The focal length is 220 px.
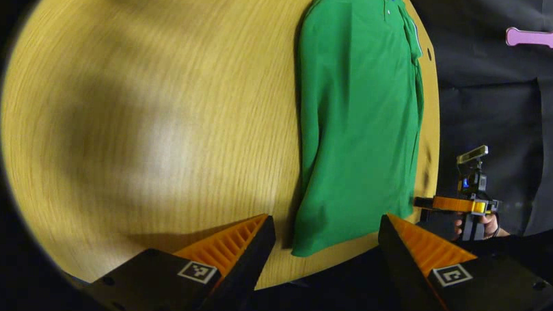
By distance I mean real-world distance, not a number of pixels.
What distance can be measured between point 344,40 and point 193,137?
0.508ft

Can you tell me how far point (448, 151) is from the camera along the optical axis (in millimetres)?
972

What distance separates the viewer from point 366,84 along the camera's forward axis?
0.20 m

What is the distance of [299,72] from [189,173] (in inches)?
4.05

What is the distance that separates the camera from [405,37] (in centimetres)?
30.5

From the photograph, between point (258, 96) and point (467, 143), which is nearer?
point (258, 96)

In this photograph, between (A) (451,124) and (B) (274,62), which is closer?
(B) (274,62)

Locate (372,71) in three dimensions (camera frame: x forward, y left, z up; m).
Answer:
(0.203, -0.101, 0.104)

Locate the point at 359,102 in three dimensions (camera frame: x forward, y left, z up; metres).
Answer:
(0.188, -0.076, 0.056)

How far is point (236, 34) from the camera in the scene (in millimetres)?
107

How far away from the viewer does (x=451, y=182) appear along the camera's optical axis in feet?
3.04

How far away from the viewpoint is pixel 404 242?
0.299ft

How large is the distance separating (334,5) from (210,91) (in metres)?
0.16

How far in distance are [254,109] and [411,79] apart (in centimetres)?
32.9

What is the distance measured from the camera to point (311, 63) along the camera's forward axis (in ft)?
0.43

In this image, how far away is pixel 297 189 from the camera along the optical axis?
151 millimetres

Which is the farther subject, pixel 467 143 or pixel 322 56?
pixel 467 143

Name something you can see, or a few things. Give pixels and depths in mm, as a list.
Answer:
- green polo shirt (358, 95): 185 mm
